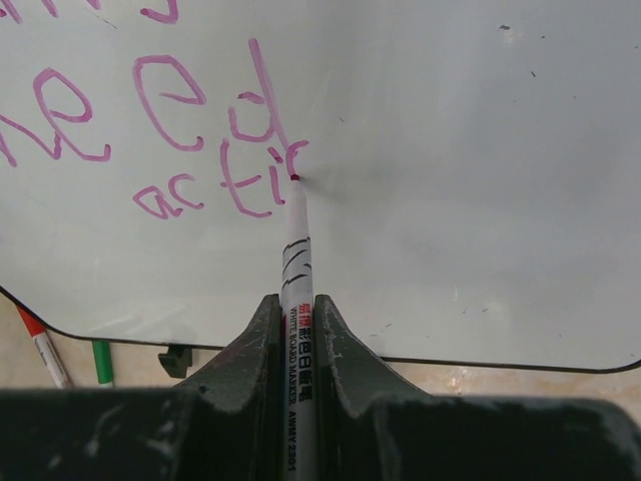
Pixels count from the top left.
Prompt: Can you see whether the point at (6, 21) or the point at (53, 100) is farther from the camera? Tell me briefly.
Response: The point at (53, 100).

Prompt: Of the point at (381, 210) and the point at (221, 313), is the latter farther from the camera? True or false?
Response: true

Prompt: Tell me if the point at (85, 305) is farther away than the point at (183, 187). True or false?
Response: true

